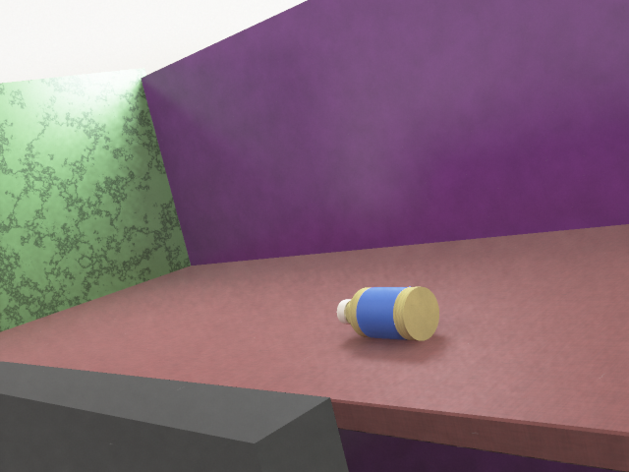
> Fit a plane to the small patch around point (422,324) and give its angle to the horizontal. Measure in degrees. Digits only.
90
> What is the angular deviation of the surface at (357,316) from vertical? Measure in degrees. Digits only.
11
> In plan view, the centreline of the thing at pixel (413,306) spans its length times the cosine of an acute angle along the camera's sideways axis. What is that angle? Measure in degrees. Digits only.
49
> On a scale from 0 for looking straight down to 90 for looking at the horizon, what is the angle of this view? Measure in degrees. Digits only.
83
